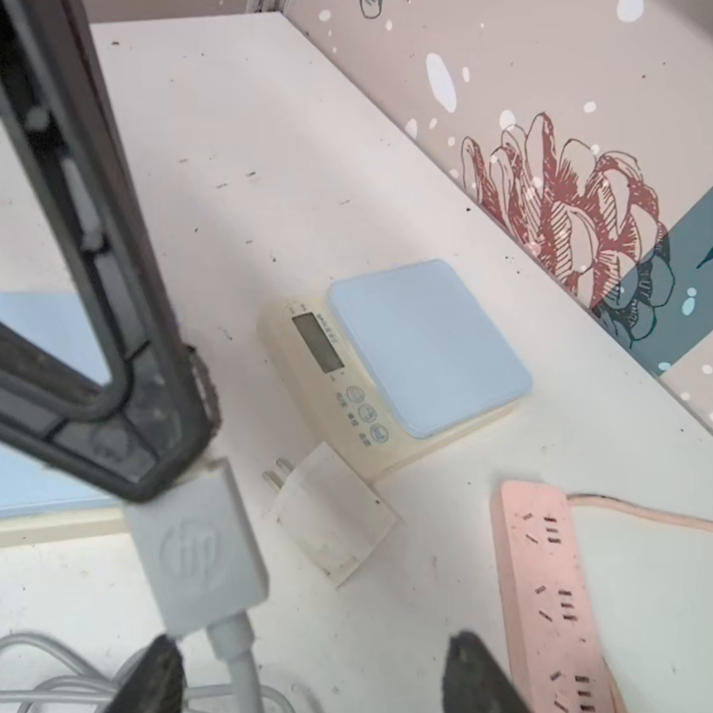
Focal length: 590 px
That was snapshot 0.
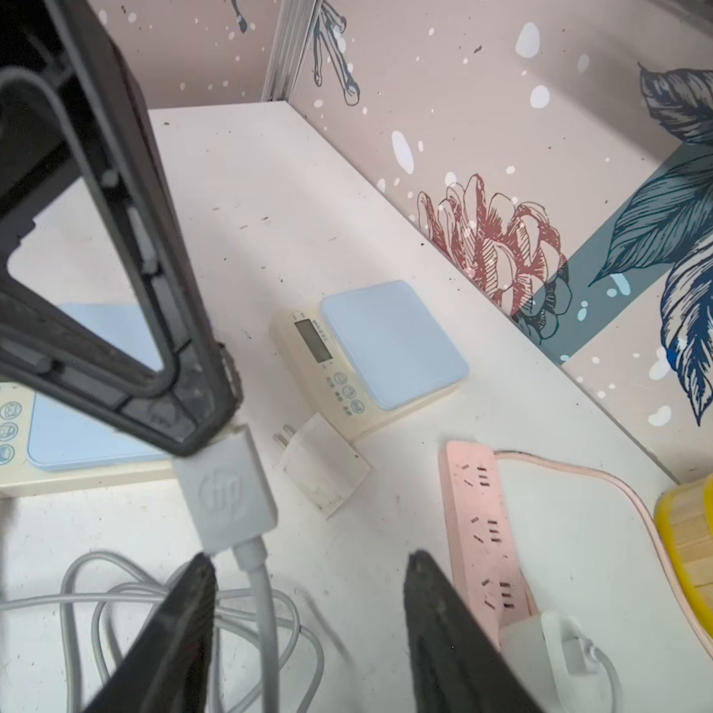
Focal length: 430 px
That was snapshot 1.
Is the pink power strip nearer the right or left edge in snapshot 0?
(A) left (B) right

(B)

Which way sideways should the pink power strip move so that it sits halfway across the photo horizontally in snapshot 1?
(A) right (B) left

(B)

